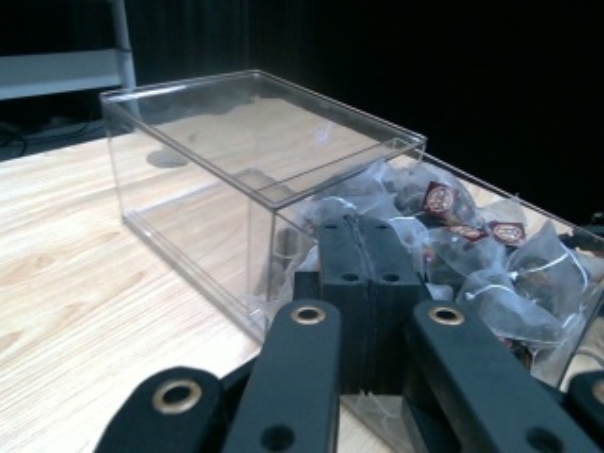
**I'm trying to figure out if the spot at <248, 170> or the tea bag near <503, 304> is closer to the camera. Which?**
It looks like the tea bag near <503, 304> is nearer.

